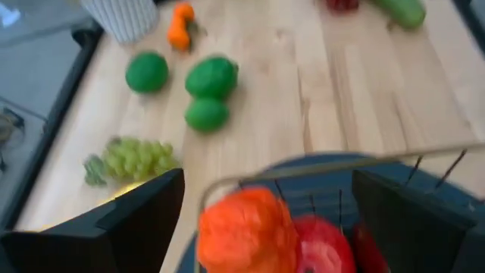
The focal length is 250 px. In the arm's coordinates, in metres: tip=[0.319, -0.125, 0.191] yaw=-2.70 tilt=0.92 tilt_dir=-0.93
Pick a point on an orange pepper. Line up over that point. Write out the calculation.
Orange pepper: at (246, 230)
Spot straight below the gripper: (287, 222)
Offset right in the image ≈ -0.023 m
Offset up in the image ≈ -0.009 m
Image right, in the arm's axes = (cos(yaw), sin(yaw)) = (cos(-2.70), sin(-2.70)) = (-0.904, -0.427)
Image up, in the arm's axes = (-sin(yaw), cos(yaw)) = (0.427, -0.904)
Move = offset right * image right + offset up * image up = -0.023 * (-0.904, -0.427) + (-0.009) * (0.427, -0.904) = (0.017, 0.018) m
New position = tip + move = (0.319, -0.125) + (0.017, 0.018) = (0.336, -0.107) m
Length of the move = sqrt(0.017^2 + 0.018^2) = 0.025 m
Lined up before moving (within 0.02 m)? 0.025 >= 0.02, so no
